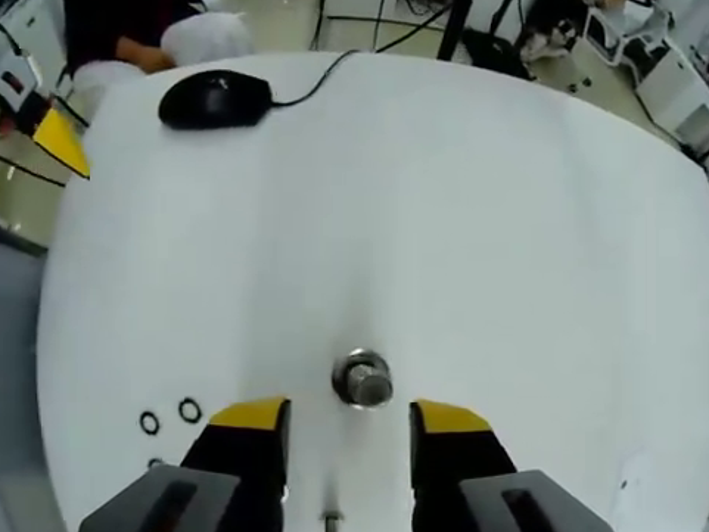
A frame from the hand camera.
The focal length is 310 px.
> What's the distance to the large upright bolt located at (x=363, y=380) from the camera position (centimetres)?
Around 13.0 cm
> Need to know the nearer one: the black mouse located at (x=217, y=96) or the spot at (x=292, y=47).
The black mouse located at (x=217, y=96)
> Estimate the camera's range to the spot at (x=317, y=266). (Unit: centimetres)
Around 21.1 cm
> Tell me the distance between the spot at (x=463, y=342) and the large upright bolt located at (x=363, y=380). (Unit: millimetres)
Around 104 mm
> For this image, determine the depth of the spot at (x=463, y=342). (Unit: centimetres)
Around 20.6 cm
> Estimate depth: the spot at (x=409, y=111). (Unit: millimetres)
Around 257 mm
